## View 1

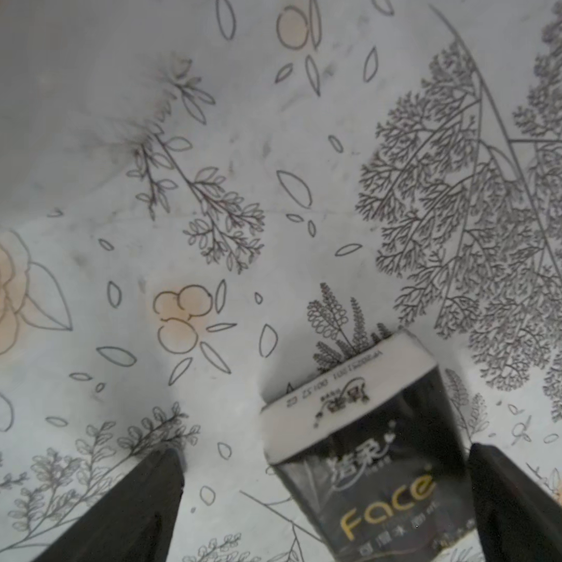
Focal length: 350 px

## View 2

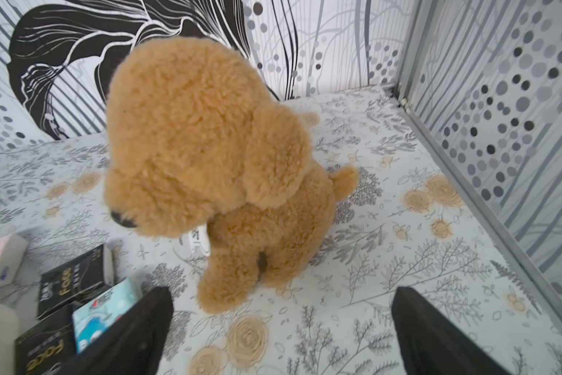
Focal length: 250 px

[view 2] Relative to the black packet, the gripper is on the right.
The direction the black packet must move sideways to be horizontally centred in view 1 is left.
